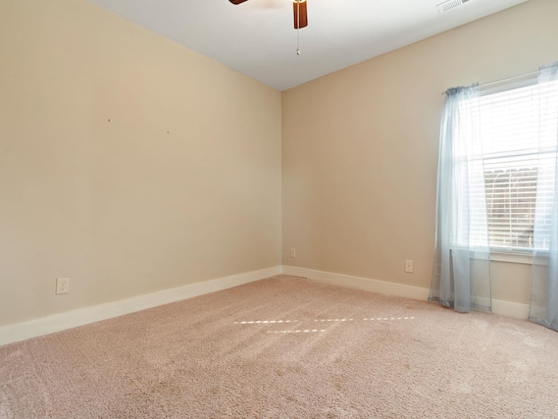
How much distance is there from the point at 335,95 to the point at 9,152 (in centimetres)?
319

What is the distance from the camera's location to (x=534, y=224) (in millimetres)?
2267

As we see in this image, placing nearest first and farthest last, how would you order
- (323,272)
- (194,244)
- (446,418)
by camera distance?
1. (446,418)
2. (194,244)
3. (323,272)

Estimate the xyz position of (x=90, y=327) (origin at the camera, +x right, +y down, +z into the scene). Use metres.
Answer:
(-1.45, 0.90, 2.26)

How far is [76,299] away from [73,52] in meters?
1.96

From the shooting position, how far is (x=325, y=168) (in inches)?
147

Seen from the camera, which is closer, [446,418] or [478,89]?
[446,418]

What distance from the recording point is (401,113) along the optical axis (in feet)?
10.1

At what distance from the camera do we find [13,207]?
81.3 inches

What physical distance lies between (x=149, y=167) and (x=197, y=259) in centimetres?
108

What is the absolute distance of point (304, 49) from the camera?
3.10 m

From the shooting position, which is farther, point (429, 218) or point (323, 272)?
point (323, 272)

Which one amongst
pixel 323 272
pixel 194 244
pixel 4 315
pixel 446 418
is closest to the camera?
pixel 446 418

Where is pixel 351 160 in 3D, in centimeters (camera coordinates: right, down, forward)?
(88, -59, 347)

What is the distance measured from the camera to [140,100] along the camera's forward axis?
8.99 feet

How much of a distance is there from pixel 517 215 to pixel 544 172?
0.39 metres

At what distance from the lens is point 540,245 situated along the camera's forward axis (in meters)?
2.24

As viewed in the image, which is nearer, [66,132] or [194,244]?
[66,132]

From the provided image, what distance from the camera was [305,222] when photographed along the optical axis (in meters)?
3.94

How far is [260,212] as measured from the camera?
12.8 ft

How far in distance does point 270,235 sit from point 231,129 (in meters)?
1.51

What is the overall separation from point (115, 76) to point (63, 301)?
1.91 metres

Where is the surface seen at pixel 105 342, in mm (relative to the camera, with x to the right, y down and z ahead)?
(-1172, 901, 1990)
